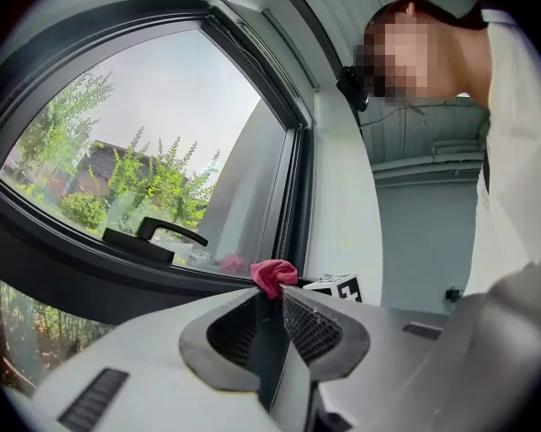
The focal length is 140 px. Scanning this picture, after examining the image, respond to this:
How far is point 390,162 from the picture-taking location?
4.565ft

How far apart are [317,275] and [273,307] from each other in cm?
16.0

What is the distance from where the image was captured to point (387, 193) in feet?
5.106

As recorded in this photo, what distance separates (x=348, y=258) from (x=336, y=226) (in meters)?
0.106

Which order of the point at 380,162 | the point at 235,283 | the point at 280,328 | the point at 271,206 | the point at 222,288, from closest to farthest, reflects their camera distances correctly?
the point at 222,288 → the point at 235,283 → the point at 280,328 → the point at 271,206 → the point at 380,162

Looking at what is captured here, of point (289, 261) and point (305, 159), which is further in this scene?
point (305, 159)

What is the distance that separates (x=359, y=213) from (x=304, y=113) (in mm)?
556

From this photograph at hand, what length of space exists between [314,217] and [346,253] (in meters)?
0.165

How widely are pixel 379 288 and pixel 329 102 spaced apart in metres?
1.017

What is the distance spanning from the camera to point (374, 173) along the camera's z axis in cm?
153.0

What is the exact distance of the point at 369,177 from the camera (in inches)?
15.67

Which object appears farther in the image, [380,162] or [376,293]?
[380,162]

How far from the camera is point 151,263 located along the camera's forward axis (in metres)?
0.156

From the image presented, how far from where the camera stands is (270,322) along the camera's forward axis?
359 millimetres

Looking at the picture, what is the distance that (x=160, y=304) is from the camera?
5.67 inches

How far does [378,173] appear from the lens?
1.505 m

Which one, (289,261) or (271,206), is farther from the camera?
(271,206)

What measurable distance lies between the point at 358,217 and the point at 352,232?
5.3cm

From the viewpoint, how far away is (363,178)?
412 millimetres

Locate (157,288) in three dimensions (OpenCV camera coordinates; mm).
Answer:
(-155, 99, 144)

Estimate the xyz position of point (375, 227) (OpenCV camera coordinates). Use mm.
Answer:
(296, 31, 335)

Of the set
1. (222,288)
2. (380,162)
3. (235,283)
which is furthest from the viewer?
(380,162)

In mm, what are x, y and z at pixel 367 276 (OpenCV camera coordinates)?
(252, 157, 299)
